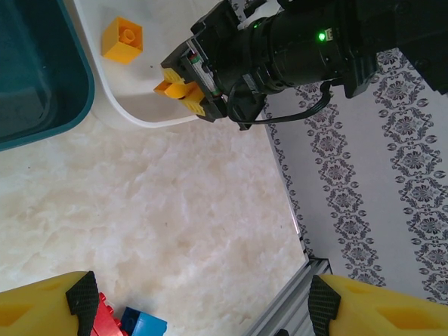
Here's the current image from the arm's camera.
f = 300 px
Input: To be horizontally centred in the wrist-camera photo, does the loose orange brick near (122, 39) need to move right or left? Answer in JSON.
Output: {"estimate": "right"}
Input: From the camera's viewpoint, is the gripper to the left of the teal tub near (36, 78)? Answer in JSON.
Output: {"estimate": false}
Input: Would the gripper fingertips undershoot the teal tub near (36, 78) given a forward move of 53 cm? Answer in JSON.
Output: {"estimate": false}
